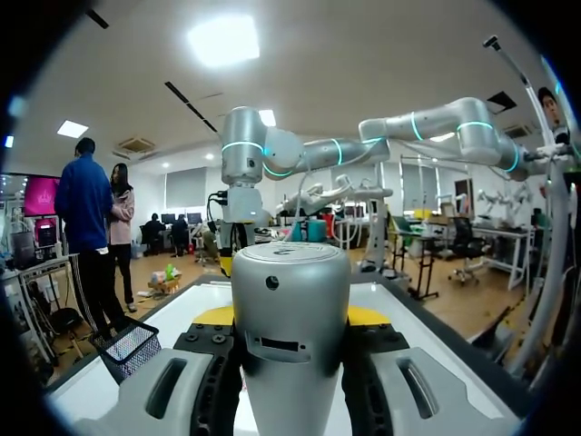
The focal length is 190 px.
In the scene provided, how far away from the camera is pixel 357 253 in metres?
4.042

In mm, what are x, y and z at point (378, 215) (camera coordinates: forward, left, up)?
(2049, -945, 103)

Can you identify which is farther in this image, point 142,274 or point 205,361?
point 142,274

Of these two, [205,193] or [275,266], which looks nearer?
[275,266]

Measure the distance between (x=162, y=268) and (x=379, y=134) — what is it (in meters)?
4.111

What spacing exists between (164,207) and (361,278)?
5876 mm

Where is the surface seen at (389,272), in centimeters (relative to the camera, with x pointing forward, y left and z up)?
(187.3, -103.4, -52.6)

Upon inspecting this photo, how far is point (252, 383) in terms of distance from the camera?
0.069 metres

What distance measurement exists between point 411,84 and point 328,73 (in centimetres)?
112.8

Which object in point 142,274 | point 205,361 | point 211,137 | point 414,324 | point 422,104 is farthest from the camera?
point 211,137

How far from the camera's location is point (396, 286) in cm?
50.6

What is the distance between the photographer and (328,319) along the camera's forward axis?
68mm

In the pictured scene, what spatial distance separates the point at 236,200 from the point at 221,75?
223.3 cm

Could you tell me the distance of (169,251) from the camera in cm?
463.2

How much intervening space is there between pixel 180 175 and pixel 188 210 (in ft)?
3.465

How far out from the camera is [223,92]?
1.984 meters

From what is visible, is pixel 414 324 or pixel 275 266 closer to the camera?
pixel 275 266

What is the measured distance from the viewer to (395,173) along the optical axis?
443.7 centimetres

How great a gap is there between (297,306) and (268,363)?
3.1cm

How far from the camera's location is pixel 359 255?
3.895 meters

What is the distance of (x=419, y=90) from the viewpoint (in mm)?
1721

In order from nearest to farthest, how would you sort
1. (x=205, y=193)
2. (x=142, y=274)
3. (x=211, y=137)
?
(x=142, y=274)
(x=211, y=137)
(x=205, y=193)

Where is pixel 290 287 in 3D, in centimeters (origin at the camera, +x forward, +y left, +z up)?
(6.5, 0.1, -2.2)
